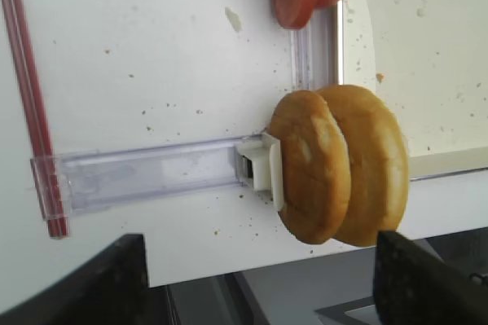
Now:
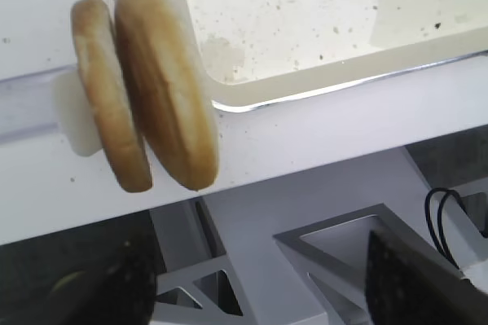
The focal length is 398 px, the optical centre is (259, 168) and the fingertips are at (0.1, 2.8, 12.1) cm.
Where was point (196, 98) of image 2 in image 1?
[406, 172]
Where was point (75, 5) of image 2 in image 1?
[299, 95]
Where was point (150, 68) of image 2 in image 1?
[358, 146]
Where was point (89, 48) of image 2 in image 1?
[328, 128]
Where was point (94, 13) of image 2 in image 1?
[323, 103]
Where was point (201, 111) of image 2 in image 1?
[406, 183]
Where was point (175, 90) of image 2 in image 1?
[392, 165]
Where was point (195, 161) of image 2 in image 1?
[389, 220]
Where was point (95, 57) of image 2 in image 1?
[333, 134]
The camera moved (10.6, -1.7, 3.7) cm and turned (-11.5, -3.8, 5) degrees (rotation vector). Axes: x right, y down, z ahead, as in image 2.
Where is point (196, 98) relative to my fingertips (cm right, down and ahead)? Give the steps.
In image 1: (406, 172)
Lens distortion: small
With the camera's turn undone = (406, 172) rotated by (11.5, 3.8, -5) degrees = (437, 75)
Parallax in x = 437 - 196 = 241 px
Pixels from centre = 437 - 259 = 178 px
Depth = (focal length * move right - pixels from centre * move ahead) / parallax = (398 * 10.6 - 178 * 3.7) / 241 = (4218.8 - 658.6) / 241 = 3560.2 / 241 = 14.8 cm
Right of the camera = (x - centre x) * depth / focal length = (196 - 259) * 14.8 / 398 = -2.3 cm
Down from the camera = (y - centre y) * depth / focal length = (98 - 168) * 14.8 / 398 = -2.6 cm
From the fingertips = (right, down, depth) - fingertips = (-2.3, -2.6, 14.8) - (0.1, 2.8, 12.1) = (-2.4, -5.4, 2.7) cm
If I closed now, would that point be between the fingertips? no
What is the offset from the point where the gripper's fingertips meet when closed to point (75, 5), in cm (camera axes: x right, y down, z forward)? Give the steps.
In image 1: (299, 95)
Lens distortion: small
With the camera's turn undone = (299, 95) rotated by (11.5, 3.8, -5) degrees = (319, 2)
Parallax in x = 319 - 75 = 244 px
Pixels from centre = 319 - 259 = 60 px
Depth = (focal length * move right - pixels from centre * move ahead) / parallax = (398 * 10.6 - 60 * 3.7) / 244 = (4218.8 - 222) / 244 = 3996.8 / 244 = 16.4 cm
Right of the camera = (x - centre x) * depth / focal length = (75 - 259) * 16.4 / 398 = -7.6 cm
Down from the camera = (y - centre y) * depth / focal length = (5 - 168) * 16.4 / 398 = -6.7 cm
From the fingertips = (right, down, depth) - fingertips = (-7.6, -6.7, 16.4) - (0.1, 2.8, 12.1) = (-7.7, -9.5, 4.3) cm
If I closed now, would that point be between the fingertips? no
